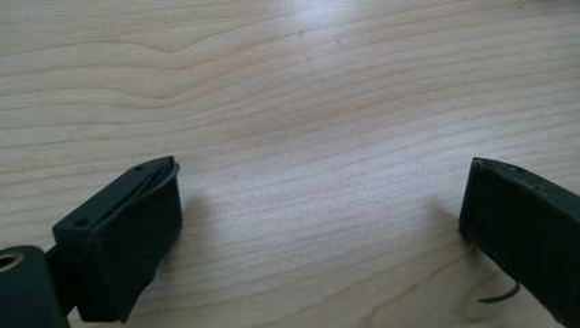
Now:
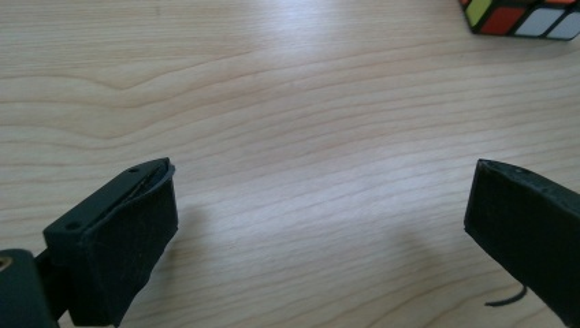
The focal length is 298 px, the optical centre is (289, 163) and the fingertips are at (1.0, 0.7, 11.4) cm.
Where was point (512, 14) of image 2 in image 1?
out of view
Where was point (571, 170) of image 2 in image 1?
out of view
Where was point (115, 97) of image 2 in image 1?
[166, 59]
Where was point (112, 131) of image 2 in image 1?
[165, 92]
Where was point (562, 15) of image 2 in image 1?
out of view
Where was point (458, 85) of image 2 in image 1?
[517, 38]
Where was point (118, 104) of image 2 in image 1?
[169, 66]
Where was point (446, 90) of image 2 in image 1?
[503, 44]
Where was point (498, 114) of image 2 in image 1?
[564, 66]
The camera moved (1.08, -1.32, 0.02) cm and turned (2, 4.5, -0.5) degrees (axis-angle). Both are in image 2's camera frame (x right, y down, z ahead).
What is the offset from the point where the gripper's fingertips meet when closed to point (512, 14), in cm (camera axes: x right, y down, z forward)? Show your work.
In image 1: out of view, so can't triangulate
Estimated depth: about 14.5 cm
Right of the camera: about 11.0 cm
Down from the camera: about -7.4 cm
Offset = (right, down, depth) - fingertips = (11.0, -7.4, 14.5) - (1.0, 0.7, 11.4) = (10.0, -8.1, 3.1) cm
Would closing now pinch that exact spot? no
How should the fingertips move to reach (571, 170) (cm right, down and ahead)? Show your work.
In image 1: out of view, so can't triangulate
Estimated depth: about 12.3 cm
Right of the camera = (x - centre x) * depth / focal length = (571 - 289) * 12.3 / 298 = 11.6 cm
Down from the camera = (y - centre y) * depth / focal length = (170 - 163) * 12.3 / 298 = 0.3 cm
Offset = (right, down, depth) - fingertips = (11.6, 0.3, 12.3) - (1.0, 0.7, 11.4) = (10.6, -0.4, 0.9) cm
Would closing now pinch that exact spot? no
